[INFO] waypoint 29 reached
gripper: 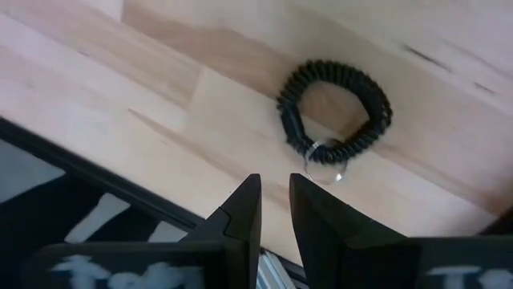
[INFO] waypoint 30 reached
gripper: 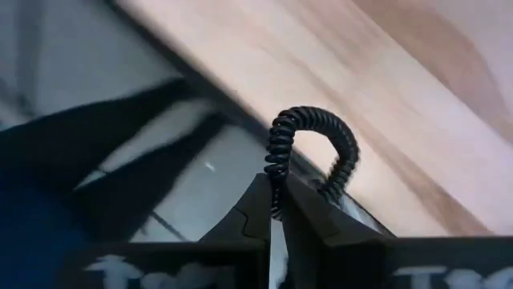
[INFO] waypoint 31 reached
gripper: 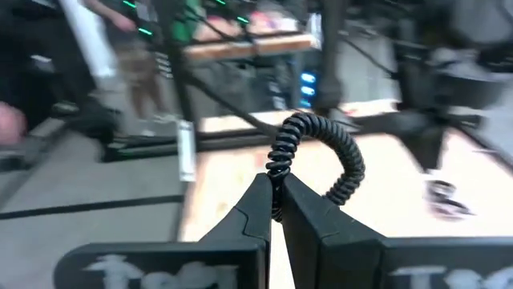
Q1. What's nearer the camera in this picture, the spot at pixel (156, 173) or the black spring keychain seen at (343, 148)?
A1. the black spring keychain seen at (343, 148)

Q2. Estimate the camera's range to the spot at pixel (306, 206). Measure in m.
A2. approx. 0.076 m

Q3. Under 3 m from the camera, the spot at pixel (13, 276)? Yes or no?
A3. yes

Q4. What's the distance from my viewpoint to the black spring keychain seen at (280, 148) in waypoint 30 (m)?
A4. approx. 0.105 m

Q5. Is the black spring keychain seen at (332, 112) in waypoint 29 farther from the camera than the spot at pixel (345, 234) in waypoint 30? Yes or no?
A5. yes

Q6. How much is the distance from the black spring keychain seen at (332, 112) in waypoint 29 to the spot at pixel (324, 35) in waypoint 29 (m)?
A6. approx. 0.035 m

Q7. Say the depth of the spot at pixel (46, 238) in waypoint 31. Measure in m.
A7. approx. 1.588 m

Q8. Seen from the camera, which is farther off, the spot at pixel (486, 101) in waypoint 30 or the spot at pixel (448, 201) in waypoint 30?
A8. the spot at pixel (448, 201) in waypoint 30

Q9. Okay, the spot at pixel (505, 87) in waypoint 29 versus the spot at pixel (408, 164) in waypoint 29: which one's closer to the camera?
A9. the spot at pixel (505, 87) in waypoint 29

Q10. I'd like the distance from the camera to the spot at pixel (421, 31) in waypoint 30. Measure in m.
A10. approx. 0.133 m

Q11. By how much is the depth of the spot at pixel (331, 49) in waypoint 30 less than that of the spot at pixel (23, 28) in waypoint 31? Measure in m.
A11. 2.190 m

